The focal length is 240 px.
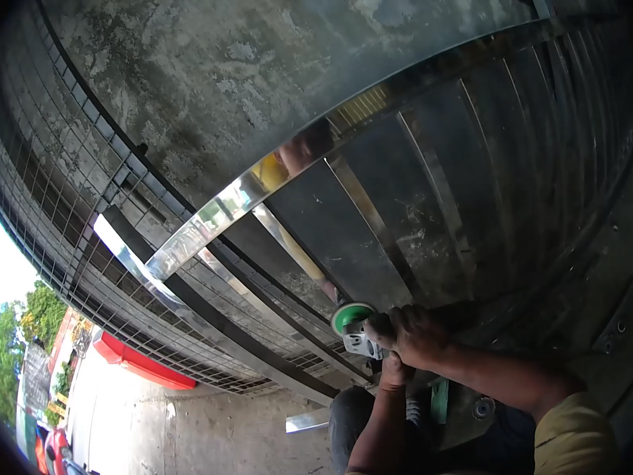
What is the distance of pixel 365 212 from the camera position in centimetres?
37.6

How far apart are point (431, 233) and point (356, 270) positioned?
0.898 ft

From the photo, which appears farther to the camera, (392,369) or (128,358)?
(128,358)

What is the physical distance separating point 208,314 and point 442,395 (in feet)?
2.53

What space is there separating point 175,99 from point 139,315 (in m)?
0.68

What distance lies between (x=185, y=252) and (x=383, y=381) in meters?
0.43

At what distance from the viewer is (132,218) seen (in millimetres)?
518

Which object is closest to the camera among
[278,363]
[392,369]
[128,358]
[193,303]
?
[392,369]

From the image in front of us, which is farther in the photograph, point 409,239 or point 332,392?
point 409,239

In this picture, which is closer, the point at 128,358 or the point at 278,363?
the point at 278,363

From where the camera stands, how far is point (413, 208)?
2.145ft

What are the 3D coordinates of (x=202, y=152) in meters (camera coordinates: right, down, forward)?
(-0.256, -0.186, 0.480)

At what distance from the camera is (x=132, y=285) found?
59.2 centimetres

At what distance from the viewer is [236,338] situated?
0.47 metres

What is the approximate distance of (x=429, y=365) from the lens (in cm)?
31.8

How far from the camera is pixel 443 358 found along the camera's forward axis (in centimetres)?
30.9

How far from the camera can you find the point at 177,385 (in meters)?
1.36

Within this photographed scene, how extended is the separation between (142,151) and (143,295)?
1.615 feet

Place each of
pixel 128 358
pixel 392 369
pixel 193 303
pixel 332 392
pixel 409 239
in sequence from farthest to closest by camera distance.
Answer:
pixel 128 358
pixel 409 239
pixel 332 392
pixel 193 303
pixel 392 369

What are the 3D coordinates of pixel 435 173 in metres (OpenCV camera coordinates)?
(0.192, -0.101, 0.349)

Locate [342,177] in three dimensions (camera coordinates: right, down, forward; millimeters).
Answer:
(37, -86, 342)

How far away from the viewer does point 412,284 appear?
17.61 inches

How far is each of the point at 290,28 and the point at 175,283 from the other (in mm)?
551
